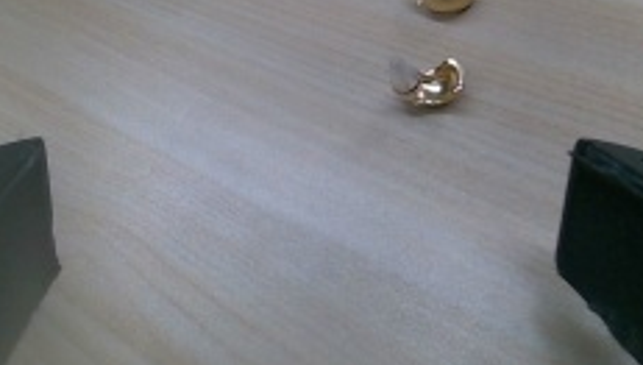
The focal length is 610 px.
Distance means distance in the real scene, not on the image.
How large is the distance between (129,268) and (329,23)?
0.077 m

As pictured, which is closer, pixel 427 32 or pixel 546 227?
pixel 546 227

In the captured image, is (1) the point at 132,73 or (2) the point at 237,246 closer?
(2) the point at 237,246

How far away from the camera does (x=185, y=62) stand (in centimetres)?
15.5

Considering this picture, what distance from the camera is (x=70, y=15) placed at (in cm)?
17.1

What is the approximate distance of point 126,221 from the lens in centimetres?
13.6

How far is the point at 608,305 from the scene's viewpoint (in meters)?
0.089

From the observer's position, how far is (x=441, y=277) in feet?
0.398

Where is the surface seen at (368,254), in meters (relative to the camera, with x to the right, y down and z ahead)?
(0.009, 0.014, 0.125)

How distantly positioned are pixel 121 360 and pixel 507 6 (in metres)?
0.118

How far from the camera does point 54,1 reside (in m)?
0.175

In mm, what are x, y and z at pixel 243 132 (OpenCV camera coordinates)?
(-19, -12, 143)

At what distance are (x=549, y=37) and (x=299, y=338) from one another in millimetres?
87

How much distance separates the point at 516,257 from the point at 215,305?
59 mm

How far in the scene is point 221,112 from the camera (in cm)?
14.6

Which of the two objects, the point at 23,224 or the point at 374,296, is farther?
the point at 374,296

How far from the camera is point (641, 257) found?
0.268ft

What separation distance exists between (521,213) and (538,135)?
1.8 centimetres

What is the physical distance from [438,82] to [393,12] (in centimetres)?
2.7

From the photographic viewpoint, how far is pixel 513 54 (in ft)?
0.462

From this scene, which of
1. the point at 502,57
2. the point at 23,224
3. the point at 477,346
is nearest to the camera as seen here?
the point at 23,224

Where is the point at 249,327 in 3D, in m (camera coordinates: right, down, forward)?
(-0.015, 0.029, 0.122)

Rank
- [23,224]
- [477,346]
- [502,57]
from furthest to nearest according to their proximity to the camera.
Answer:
[502,57]
[477,346]
[23,224]
